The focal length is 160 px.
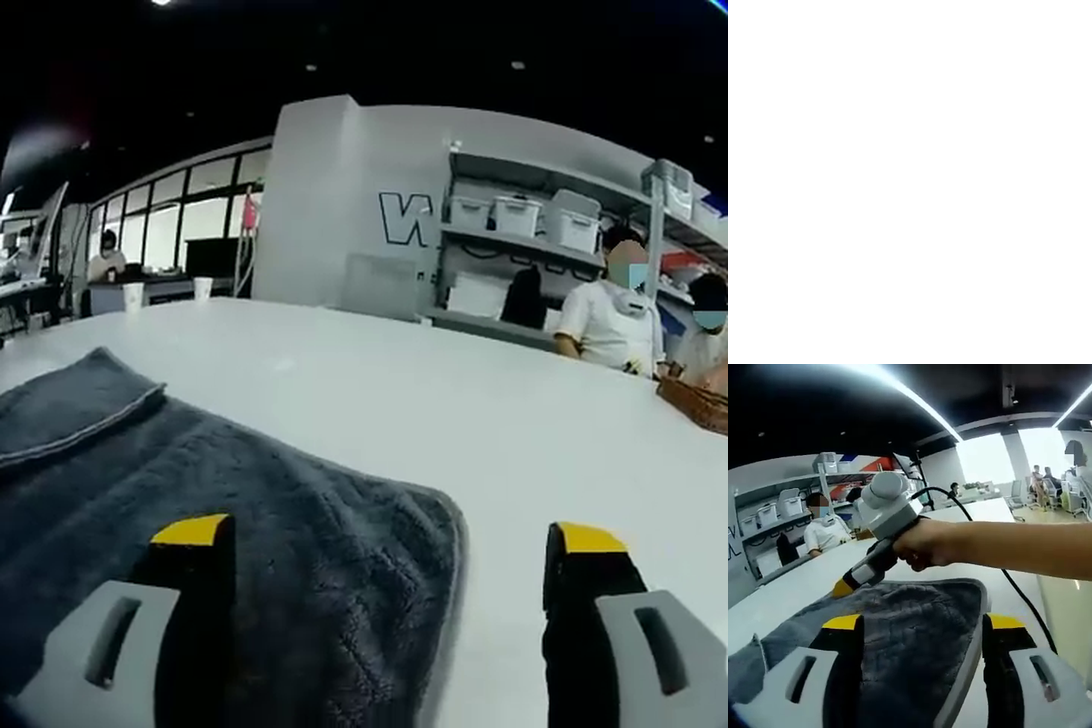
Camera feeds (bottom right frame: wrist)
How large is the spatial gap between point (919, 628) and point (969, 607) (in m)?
0.061

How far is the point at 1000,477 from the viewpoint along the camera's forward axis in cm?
416.6

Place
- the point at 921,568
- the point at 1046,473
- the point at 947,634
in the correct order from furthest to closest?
the point at 1046,473, the point at 921,568, the point at 947,634

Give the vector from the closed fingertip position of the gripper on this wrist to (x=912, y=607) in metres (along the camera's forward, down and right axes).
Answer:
(0.077, 0.030, -0.005)

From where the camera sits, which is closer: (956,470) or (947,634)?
(947,634)

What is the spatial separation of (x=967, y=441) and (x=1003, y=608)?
5.706 meters

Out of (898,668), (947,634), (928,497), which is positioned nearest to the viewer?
(898,668)

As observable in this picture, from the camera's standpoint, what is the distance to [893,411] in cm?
233.3

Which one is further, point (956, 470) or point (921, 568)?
point (956, 470)

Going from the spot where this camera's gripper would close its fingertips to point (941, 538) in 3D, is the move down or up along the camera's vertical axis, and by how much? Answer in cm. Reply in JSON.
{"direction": "up", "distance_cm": 5.9}

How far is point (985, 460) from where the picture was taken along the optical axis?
421.7cm

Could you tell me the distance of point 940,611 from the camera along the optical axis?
176 mm

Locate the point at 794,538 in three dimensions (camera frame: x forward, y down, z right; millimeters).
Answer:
(2207, -132, -1950)

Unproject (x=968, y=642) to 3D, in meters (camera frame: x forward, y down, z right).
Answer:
(0.120, 0.088, 0.052)

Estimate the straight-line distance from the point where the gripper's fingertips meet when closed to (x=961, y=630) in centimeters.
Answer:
5.5

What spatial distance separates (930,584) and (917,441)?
508.1cm

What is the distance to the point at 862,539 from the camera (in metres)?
1.128

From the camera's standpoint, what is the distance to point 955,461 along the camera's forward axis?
463.8 cm

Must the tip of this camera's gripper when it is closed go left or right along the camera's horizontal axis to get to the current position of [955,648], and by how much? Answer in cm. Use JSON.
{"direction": "right", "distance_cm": 3.2}

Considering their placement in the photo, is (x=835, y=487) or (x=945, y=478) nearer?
(x=835, y=487)

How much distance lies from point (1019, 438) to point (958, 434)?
2061 millimetres

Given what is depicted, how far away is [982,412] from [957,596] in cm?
500.4

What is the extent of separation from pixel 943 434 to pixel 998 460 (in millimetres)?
1903

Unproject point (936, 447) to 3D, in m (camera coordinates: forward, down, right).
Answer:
(4.693, -3.324, 0.855)

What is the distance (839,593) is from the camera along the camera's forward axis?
0.687 ft

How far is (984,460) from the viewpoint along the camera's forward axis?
4246 mm

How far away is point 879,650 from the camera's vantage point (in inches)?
5.52
